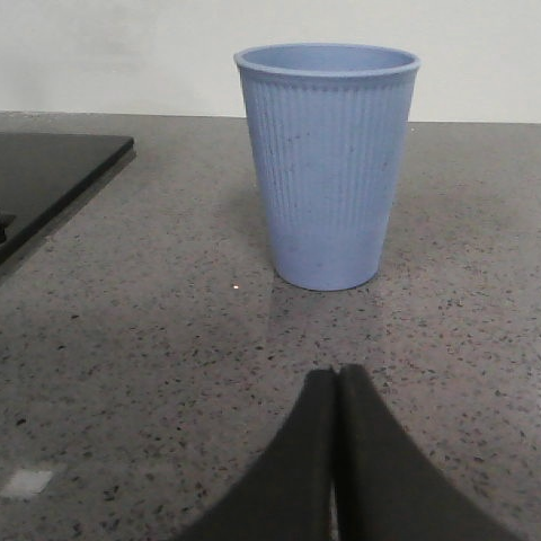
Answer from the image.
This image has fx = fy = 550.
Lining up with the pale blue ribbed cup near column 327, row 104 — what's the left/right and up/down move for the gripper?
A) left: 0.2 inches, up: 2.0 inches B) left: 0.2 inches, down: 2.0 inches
A
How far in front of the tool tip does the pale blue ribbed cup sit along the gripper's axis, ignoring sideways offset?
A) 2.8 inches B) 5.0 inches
B
